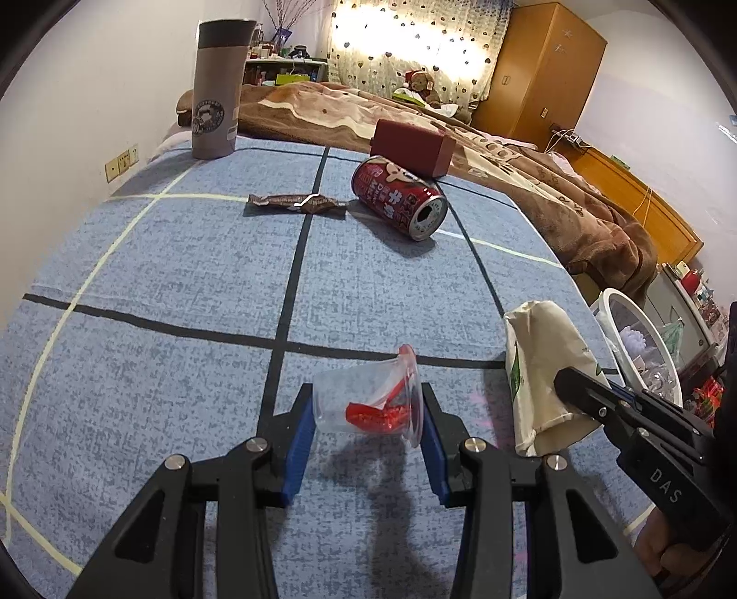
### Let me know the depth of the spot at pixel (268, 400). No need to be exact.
~13 cm

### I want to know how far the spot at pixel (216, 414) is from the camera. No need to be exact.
~12 cm

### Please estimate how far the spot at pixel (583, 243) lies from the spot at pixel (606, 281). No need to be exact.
~21 cm

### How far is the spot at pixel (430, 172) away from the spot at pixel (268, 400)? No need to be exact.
~35 cm

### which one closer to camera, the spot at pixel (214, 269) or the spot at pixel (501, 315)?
the spot at pixel (214, 269)

